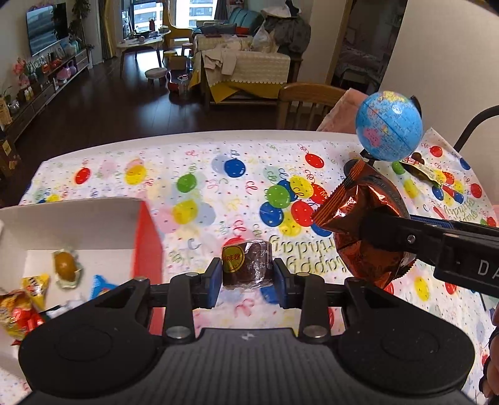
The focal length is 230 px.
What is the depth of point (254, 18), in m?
2.14
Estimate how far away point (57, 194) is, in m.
0.36
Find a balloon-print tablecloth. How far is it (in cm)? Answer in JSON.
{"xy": [218, 187], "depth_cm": 40.5}
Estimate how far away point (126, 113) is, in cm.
190.8
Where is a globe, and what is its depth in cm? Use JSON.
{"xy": [390, 126], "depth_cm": 31.8}
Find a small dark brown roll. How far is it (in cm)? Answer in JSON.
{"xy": [246, 263], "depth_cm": 13.9}
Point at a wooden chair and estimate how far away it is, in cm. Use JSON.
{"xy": [307, 92], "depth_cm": 74.0}
